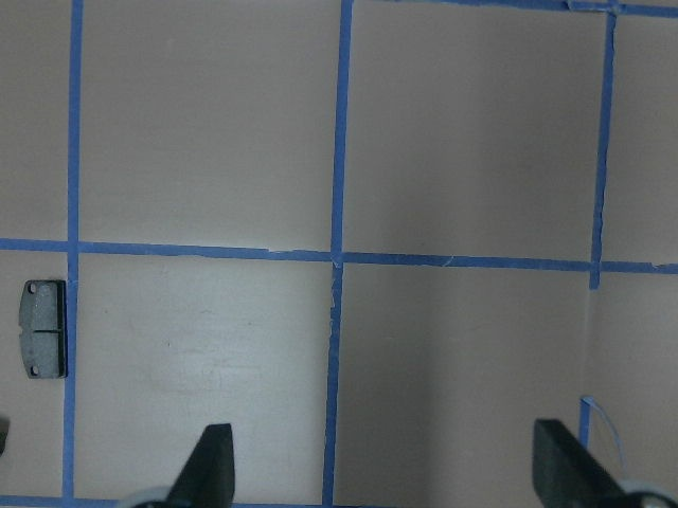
pixel <200, 58> distance from lens	440 millimetres
sensor-to-pixel <87, 289> distance	446 millimetres
pixel <423, 257> range from camera	454 millimetres
estimated depth of pixel <441, 392>	460 millimetres
